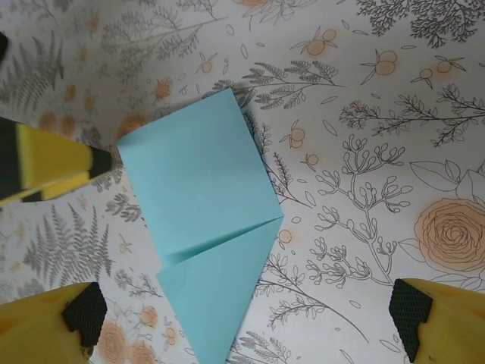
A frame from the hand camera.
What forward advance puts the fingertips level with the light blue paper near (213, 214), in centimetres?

11.9 centimetres

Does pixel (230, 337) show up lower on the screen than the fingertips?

Yes

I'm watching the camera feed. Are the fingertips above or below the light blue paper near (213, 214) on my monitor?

Below

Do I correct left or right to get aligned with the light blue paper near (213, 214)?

Left

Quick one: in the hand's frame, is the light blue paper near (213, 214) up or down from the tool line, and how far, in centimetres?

4.3 centimetres down

